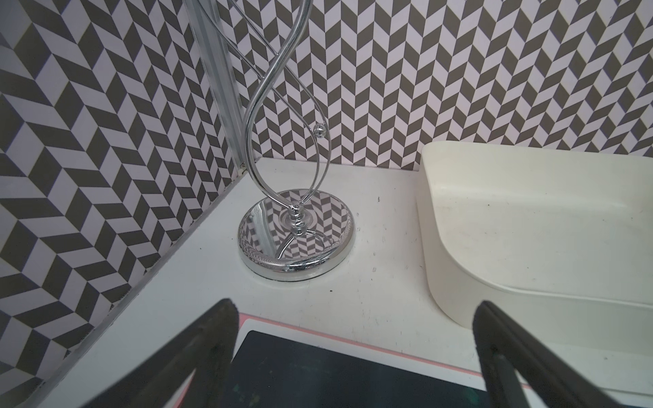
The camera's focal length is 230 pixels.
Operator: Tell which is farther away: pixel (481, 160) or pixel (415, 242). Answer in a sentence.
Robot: Pixel (481, 160) is further away.
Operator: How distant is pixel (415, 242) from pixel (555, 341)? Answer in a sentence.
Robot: That's roughly 16.7 centimeters.
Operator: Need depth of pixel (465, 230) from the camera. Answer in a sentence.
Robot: I'd estimate 36.3 centimeters.
